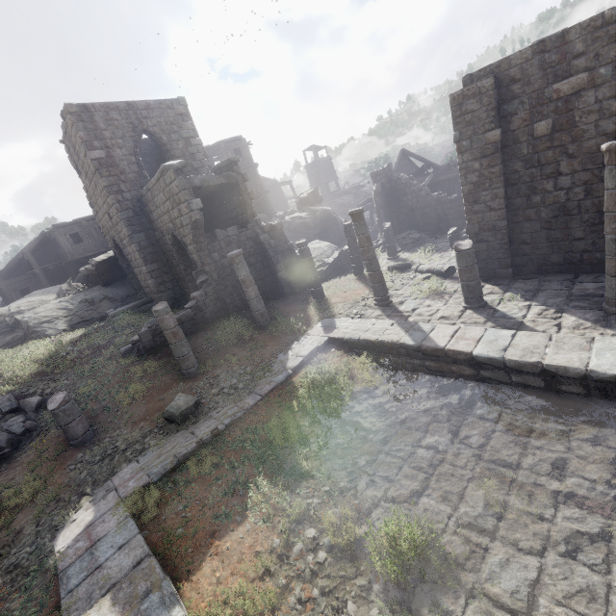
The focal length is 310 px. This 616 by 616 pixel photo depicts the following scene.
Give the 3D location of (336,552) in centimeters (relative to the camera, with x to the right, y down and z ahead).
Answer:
(44, 376, 473)

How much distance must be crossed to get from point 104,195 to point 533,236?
19.6m

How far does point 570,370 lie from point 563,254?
617 cm

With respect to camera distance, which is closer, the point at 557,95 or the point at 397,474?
the point at 397,474

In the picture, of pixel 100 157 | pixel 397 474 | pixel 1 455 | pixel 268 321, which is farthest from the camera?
pixel 100 157

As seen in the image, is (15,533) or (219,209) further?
(219,209)

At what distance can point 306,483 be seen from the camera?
239 inches

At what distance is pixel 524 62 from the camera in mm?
8836

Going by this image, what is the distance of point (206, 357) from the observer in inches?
456

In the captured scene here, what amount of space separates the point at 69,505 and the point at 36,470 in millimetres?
2095

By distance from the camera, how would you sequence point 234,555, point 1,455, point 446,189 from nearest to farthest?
point 234,555 < point 1,455 < point 446,189

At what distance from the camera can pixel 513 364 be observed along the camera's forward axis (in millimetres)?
6766

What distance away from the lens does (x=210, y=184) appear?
1309 cm

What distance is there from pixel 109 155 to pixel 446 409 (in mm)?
18363

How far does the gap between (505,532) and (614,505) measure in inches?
58.6

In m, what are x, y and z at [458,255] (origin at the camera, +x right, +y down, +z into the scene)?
(4.69, -1.63, 9.59)

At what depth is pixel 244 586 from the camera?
181 inches

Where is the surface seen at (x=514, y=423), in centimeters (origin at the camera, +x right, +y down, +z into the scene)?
(397, 221, 593)

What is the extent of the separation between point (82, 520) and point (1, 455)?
14.4 ft

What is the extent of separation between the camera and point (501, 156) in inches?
393

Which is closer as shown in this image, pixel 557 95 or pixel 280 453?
pixel 280 453

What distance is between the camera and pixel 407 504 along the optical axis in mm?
5113

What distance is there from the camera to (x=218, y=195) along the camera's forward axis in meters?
16.5
